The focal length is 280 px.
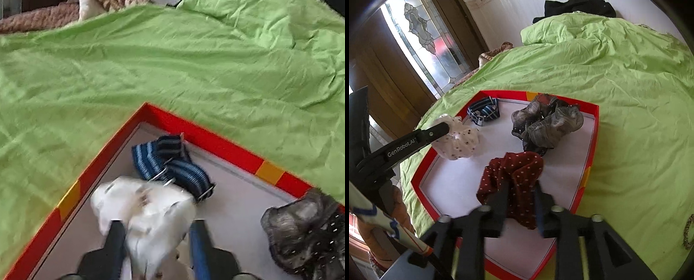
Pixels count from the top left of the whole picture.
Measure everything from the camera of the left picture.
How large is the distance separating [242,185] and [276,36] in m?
0.383

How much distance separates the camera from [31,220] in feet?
0.539

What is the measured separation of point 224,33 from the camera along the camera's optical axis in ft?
1.582

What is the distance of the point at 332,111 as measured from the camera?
47.2cm

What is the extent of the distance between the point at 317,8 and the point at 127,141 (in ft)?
1.740

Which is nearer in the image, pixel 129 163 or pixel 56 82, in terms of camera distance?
pixel 129 163

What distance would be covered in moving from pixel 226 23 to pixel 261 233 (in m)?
0.461

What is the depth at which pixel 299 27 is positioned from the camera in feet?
1.630

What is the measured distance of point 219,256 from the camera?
8.9 cm

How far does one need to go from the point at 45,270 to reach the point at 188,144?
0.566 ft

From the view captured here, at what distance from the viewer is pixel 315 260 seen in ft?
0.592

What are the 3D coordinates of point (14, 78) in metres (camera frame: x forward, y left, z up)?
(0.261, 0.171, 0.070)

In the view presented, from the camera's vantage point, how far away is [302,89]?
0.450 metres

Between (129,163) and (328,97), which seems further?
(328,97)

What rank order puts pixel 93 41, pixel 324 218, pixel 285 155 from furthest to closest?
pixel 93 41, pixel 285 155, pixel 324 218

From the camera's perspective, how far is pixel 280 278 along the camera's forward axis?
19.1cm

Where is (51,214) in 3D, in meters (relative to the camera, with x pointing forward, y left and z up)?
(0.148, 0.071, -0.043)
